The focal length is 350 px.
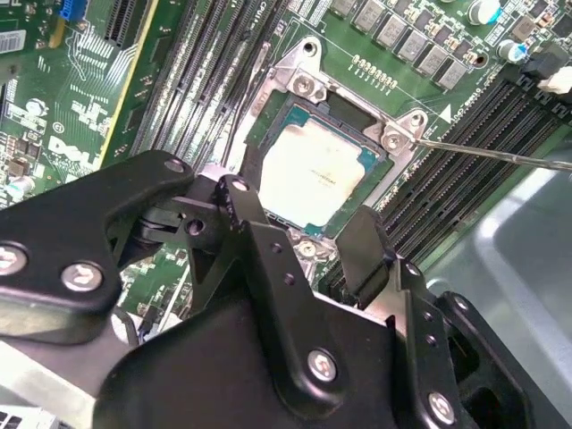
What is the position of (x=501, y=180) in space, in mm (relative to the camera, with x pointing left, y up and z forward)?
(-104, 15, 167)

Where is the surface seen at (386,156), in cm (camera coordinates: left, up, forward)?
(-4.8, 2.6, 16.6)

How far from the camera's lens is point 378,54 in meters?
0.144

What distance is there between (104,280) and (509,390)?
0.312ft

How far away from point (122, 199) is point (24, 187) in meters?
0.133

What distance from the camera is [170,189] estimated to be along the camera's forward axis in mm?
95

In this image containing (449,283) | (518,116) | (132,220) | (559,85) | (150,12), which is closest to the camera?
(132,220)

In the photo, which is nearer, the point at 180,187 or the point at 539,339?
the point at 180,187

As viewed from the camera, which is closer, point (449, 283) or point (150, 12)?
point (150, 12)

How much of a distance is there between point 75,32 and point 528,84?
182mm

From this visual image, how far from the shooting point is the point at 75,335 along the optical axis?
2.24 inches

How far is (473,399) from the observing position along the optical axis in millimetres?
90

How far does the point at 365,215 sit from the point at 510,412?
0.079 metres

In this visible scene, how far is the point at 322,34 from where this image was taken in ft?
0.461

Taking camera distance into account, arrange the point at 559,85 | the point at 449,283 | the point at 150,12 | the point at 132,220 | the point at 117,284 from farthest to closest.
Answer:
the point at 449,283, the point at 559,85, the point at 150,12, the point at 132,220, the point at 117,284

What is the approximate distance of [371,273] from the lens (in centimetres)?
12.2

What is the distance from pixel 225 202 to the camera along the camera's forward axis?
105 mm

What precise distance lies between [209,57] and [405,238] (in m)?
0.130

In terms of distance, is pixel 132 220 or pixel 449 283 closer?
pixel 132 220

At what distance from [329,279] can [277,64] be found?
11.9 centimetres

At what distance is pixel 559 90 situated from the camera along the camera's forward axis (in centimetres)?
13.2

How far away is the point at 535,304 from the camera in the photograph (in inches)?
5.53

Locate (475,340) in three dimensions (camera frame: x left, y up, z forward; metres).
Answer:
(-0.053, -0.036, 0.098)
